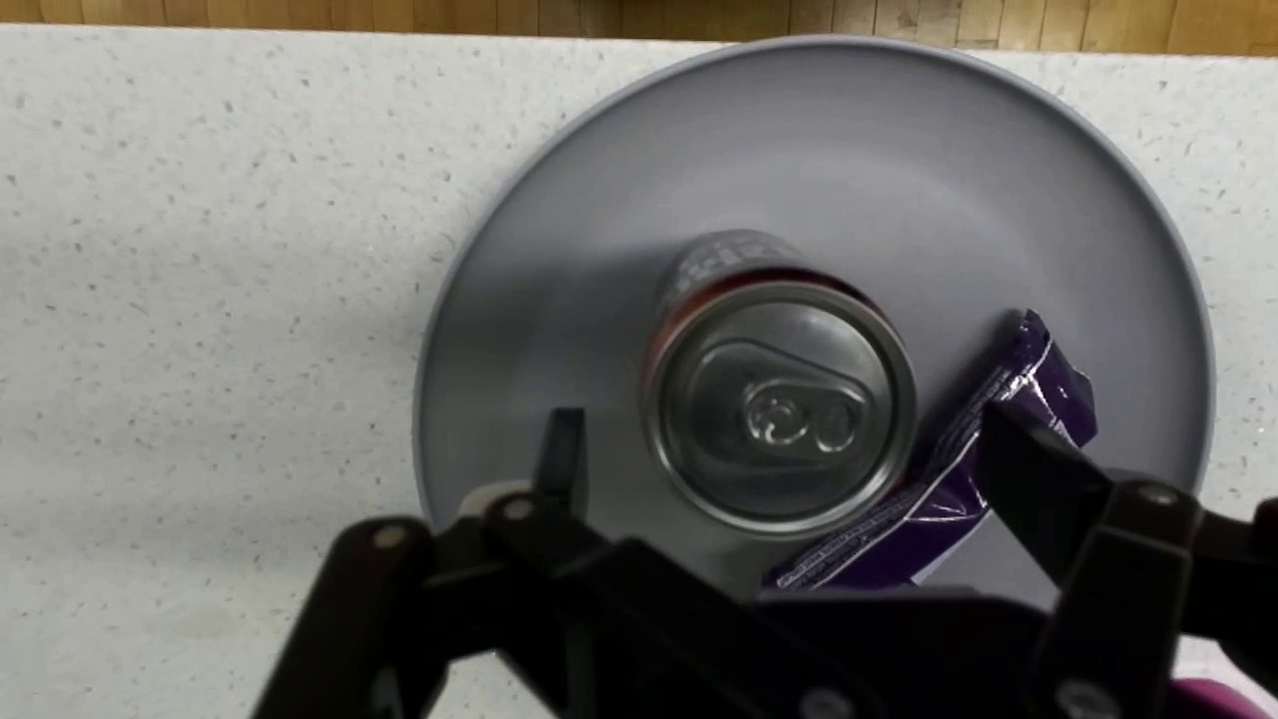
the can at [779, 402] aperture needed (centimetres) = 5.6
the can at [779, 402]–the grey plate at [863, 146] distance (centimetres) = 12.1
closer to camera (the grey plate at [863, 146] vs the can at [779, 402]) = can
